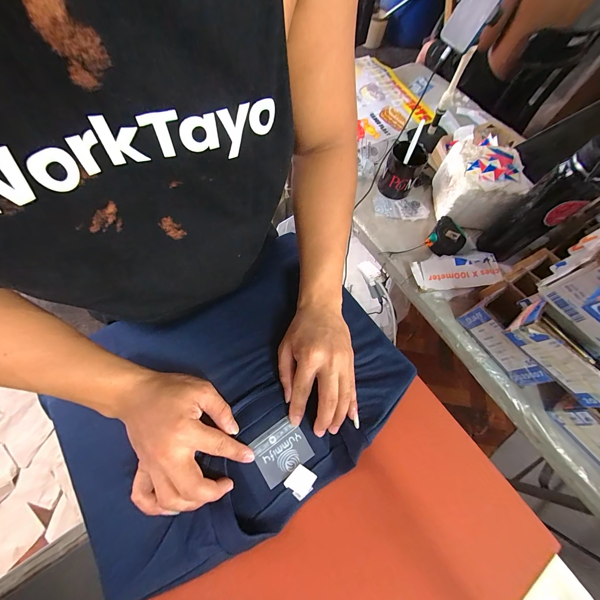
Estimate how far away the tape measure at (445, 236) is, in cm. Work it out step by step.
Opposite edges: (437, 221), (462, 248)
True size ~ 8.1 cm
Size in pixels = sqrt((462 - 437)**2 + (248 - 221)**2) = 37 px
Focal length ~ 270 px
Distance from the camera = focal length * true size / size in pixels = 270 * 8.1 / 37 = 59.1 cm
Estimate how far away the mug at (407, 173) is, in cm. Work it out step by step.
Opposite edges: (418, 144), (391, 199)
True size ~ 14.5 cm
Size in pixels = sqrt((418 - 391)**2 + (199 - 144)**2) = 61 px
Distance from the camera = focal length * true size / size in pixels = 270 * 14.5 / 61 = 64.2 cm
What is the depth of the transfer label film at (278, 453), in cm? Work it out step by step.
Opposite edges: (258, 468), (303, 434)
True size ~ 6.4 cm
Size in pixels = sqrt((303 - 258)**2 + (468 - 434)**2) = 56 px
Distance from the camera = focal length * true size / size in pixels = 270 * 6.4 / 56 = 30.9 cm
